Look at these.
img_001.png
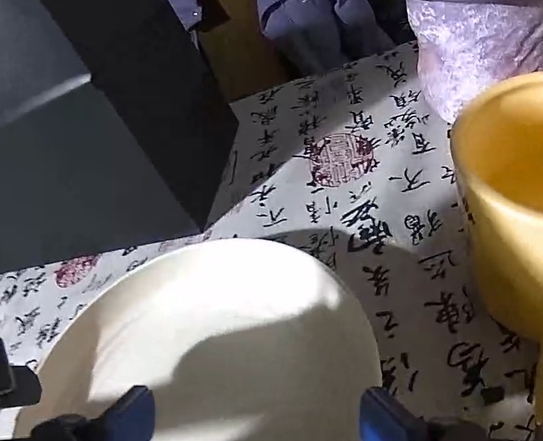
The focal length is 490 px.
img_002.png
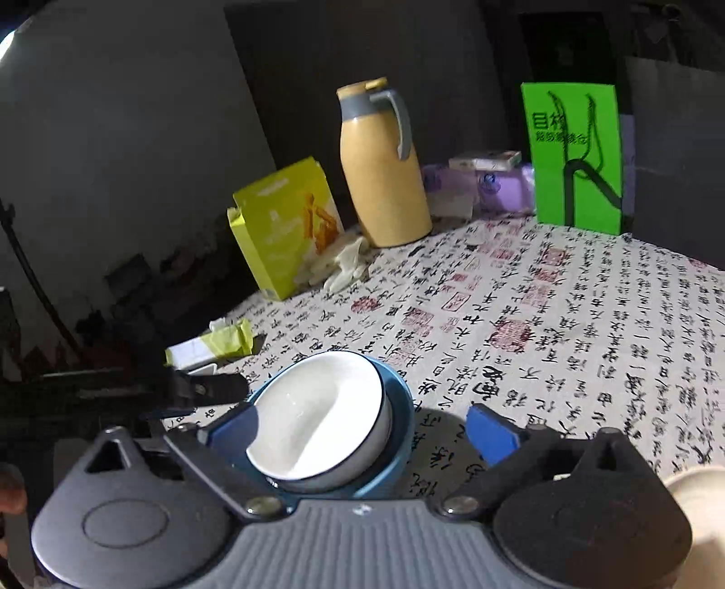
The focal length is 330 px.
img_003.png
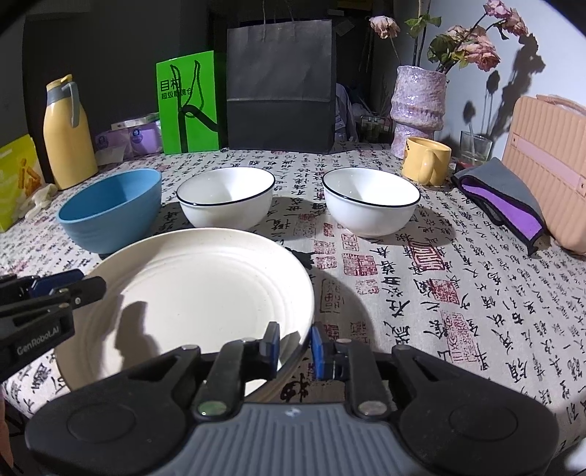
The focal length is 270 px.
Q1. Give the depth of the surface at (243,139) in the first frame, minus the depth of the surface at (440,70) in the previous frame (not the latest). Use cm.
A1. -175.9 cm

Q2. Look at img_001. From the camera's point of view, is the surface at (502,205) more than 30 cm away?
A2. no

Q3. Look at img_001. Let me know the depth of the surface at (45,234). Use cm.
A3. 36.9 cm

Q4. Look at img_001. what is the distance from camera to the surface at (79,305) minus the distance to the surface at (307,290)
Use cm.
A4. 9.4 cm

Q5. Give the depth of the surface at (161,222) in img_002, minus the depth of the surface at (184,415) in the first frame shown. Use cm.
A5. 184.4 cm

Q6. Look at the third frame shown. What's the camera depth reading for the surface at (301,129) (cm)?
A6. 58.9 cm

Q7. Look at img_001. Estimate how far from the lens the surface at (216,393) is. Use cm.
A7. 24.0 cm

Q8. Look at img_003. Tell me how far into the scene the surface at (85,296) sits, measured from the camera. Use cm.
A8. 16.2 cm

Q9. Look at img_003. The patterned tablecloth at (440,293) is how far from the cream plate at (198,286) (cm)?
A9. 22.7 cm

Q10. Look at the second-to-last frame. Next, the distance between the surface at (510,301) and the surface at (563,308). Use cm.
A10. 7.2 cm

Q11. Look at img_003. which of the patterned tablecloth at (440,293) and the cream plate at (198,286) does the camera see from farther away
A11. the patterned tablecloth

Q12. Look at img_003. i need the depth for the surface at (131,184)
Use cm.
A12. 34.7 cm

